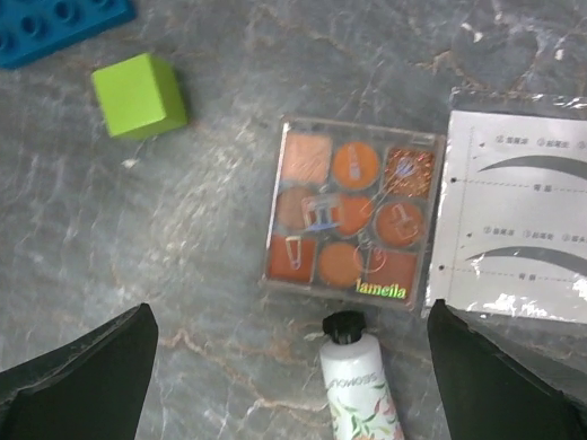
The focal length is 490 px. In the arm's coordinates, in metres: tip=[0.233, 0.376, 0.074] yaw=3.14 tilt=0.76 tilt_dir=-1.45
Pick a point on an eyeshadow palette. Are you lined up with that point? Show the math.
Eyeshadow palette: pixel (357, 177)
Going straight down, the gripper lands at: (310, 281)
Gap right in the picture ≈ 0.019 m
Gap up in the picture ≈ 0.044 m
Picture right, in the arm's axes = (cos(yaw), sin(yaw)) = (cos(3.14), sin(3.14)) = (-1.000, 0.002)
Picture up, in the arm's axes = (-sin(yaw), cos(yaw)) = (-0.002, -1.000)
Move = gap right · picture right + gap up · picture up = 0.019 · (-1.000, 0.002) + 0.044 · (-0.002, -1.000) = (-0.019, -0.044) m
Goal = tip + move = (0.233, 0.376) + (-0.019, -0.044) = (0.214, 0.332) m
Length of the move = √((-0.019)² + (-0.044)²) = 0.048 m
Lined up (within 0.02 m)? 0.048 ≥ 0.02, so no
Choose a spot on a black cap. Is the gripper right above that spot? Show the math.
Black cap: pixel (343, 326)
Going straight down, the gripper lands at: (310, 281)
Gap right in the picture ≈ 0.015 m
Gap up in the picture ≈ -0.015 m
Picture right, in the arm's axes = (cos(yaw), sin(yaw)) = (cos(3.14), sin(3.14)) = (-1.000, 0.002)
Picture up, in the arm's axes = (-sin(yaw), cos(yaw)) = (-0.002, -1.000)
Move = gap right · picture right + gap up · picture up = 0.015 · (-1.000, 0.002) + (-0.015) · (-0.002, -1.000) = (-0.015, 0.015) m
Goal = tip + move = (0.233, 0.376) + (-0.015, 0.015) = (0.218, 0.391) m
Length of the move = √((-0.015)² + 0.015²) = 0.021 m
Lined up (within 0.02 m)? 0.021 ≥ 0.02, so no
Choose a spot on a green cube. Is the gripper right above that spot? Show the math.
Green cube: pixel (138, 89)
Going straight down, the gripper lands at: (310, 281)
Gap right in the picture ≈ -0.063 m
Gap up in the picture ≈ 0.076 m
Picture right, in the arm's axes = (cos(yaw), sin(yaw)) = (cos(3.14), sin(3.14)) = (-1.000, 0.002)
Picture up, in the arm's axes = (-sin(yaw), cos(yaw)) = (-0.002, -1.000)
Move = gap right · picture right + gap up · picture up = -0.063 · (-1.000, 0.002) + 0.076 · (-0.002, -1.000) = (0.063, -0.076) m
Goal = tip + move = (0.233, 0.376) + (0.063, -0.076) = (0.296, 0.300) m
Length of the move = √(0.063² + (-0.076)²) = 0.099 m
Lined up (within 0.02 m)? 0.099 ≥ 0.02, so no
